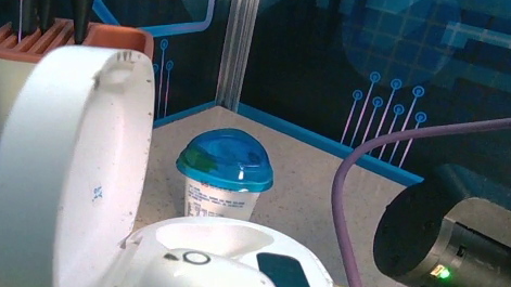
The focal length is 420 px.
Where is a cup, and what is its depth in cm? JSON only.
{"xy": [225, 167], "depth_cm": 41.8}
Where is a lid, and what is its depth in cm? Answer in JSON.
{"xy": [73, 145], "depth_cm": 5.0}
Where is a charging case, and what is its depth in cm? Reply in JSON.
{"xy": [41, 208], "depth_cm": 4.8}
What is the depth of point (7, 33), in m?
0.35
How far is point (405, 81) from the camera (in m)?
0.69
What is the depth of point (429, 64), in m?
0.66
